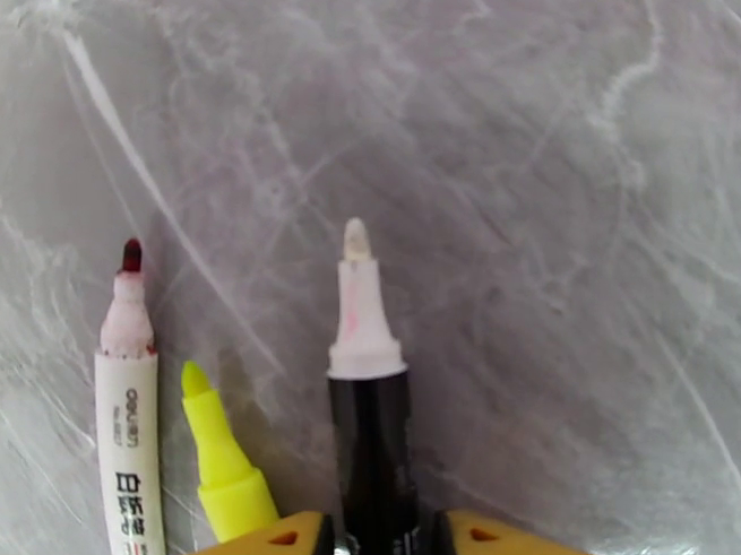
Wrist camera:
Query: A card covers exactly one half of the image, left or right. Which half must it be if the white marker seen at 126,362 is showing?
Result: right
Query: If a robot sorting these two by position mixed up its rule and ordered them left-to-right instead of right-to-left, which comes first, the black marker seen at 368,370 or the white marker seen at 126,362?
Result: the white marker
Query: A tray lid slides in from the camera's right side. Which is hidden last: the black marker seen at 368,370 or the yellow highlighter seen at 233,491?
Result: the yellow highlighter
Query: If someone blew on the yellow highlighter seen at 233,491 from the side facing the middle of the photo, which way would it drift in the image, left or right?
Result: left
